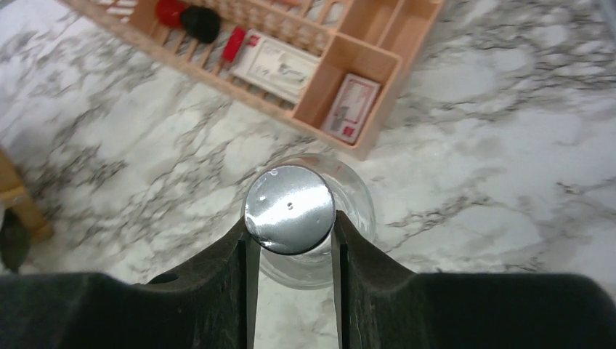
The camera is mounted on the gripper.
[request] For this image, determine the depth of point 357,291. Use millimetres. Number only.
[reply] 70
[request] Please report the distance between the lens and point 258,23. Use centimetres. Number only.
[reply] 33.8
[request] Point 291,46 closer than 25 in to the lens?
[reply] yes
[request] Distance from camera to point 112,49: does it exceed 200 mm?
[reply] yes
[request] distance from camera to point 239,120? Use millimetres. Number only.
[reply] 383
